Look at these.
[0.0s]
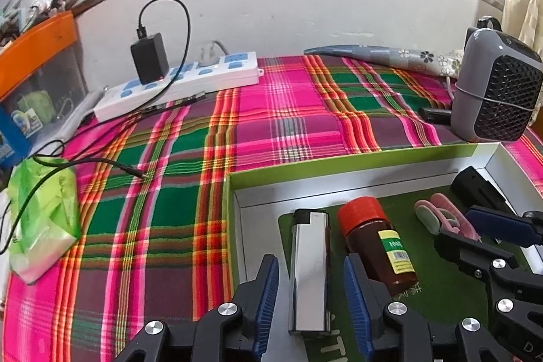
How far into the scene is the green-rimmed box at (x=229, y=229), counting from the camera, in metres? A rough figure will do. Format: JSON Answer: {"answer_m": 0.12}
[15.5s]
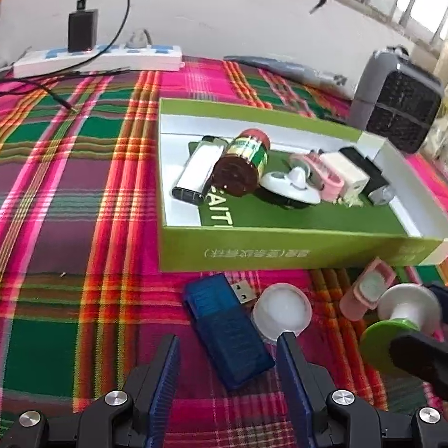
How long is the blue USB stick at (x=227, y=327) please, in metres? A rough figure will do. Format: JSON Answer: {"answer_m": 0.05}
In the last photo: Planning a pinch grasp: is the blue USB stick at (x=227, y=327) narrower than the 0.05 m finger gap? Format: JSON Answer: {"answer": true}
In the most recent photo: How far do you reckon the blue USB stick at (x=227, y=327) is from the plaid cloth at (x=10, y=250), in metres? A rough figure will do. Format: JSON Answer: {"answer_m": 0.13}
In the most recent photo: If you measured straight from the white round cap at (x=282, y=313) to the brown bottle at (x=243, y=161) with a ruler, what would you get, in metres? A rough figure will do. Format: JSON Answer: {"answer_m": 0.10}
